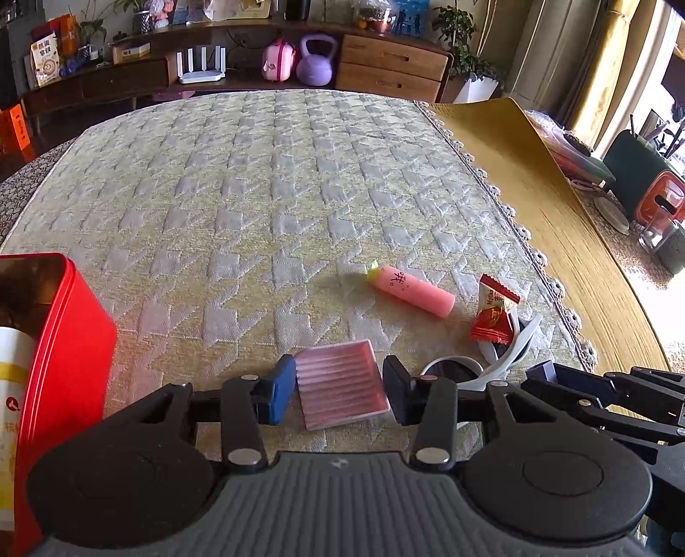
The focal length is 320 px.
Question: Which sits in front relative to the camera, the pink ribbed tray at (341, 390) or the quilted cloth at (257, 193)?
Answer: The pink ribbed tray is closest.

Question: Work out how far the surface at (357, 525) is from the camera's viewpoint. I need it in inches.
Answer: Maybe 1.7 in.

Question: Estimate the true distance between the surface at (357, 525) and the quilted cloth at (257, 193). I need it in inches.
Answer: Just about 10.1 in.

Question: Which one is deeper in the image, the surface at (76, 336) or the surface at (339, 216)?
Answer: Probably the surface at (339, 216).

Question: I'd like the distance from the camera to the surface at (230, 392). I need it in inches.
Answer: About 3.6 in from the camera.

Question: What distance separates the surface at (360, 36) from the camera in inches?
Answer: I'd say 43.7 in.

Question: Need the farther of the surface at (565, 195) and the surface at (594, 336) from the camera.
Answer: I'd go with the surface at (565, 195).

Question: Between the surface at (230, 392) and the pink ribbed tray at (341, 390), how far is it in inches?
Answer: About 2.9 in.

